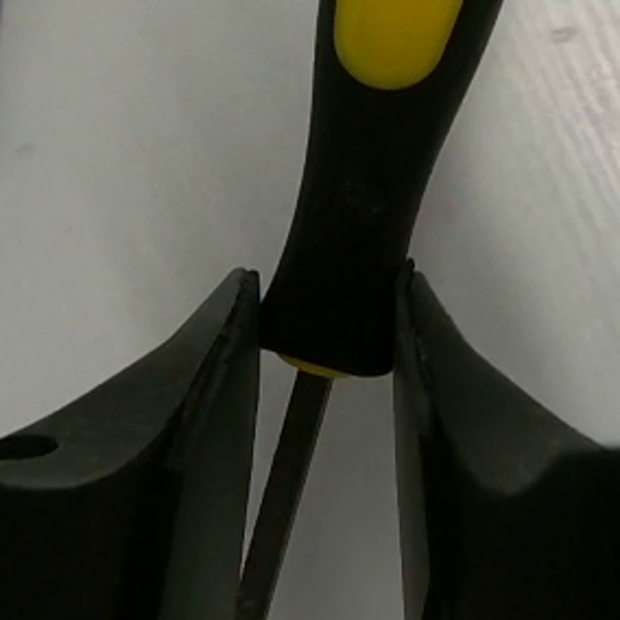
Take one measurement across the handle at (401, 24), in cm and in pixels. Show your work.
Physical span ≈ 2.5 cm
Edges: (320, 2), (482, 47)
Apparent span = √((482 − 320)² + (47 − 2)²) = 168 px
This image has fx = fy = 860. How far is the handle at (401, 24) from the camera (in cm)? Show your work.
Depth = focal length × physical span ÷ apparent span = 860 × 2.5 ÷ 168 = 12.8 cm
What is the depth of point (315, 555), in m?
0.236
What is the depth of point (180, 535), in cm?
7.7
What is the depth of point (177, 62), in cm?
23.3
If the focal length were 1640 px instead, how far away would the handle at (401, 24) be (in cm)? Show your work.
Depth = focal length × physical span ÷ apparent span = 1640 × 2.5 ÷ 168 = 24.4 cm
